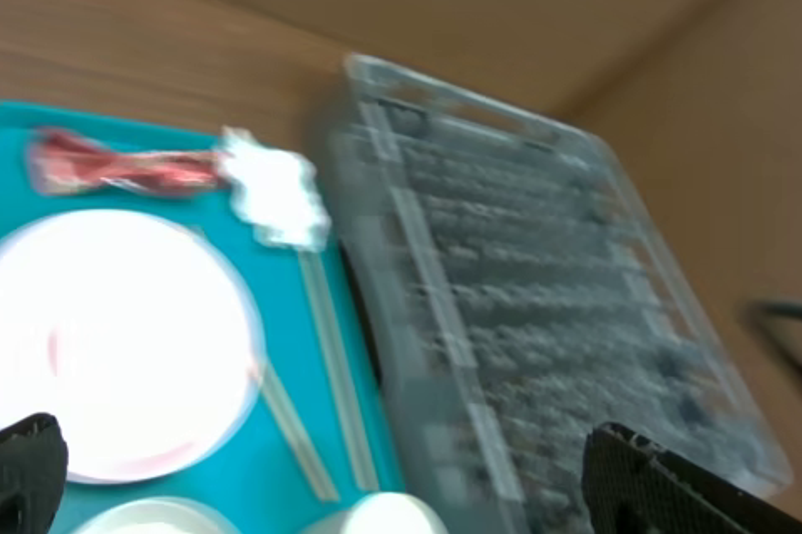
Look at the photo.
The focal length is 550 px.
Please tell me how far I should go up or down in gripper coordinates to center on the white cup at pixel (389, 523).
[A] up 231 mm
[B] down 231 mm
B
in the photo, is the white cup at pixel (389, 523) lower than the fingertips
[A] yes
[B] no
A
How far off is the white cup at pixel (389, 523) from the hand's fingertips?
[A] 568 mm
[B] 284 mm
B
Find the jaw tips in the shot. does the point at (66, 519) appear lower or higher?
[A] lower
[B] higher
A
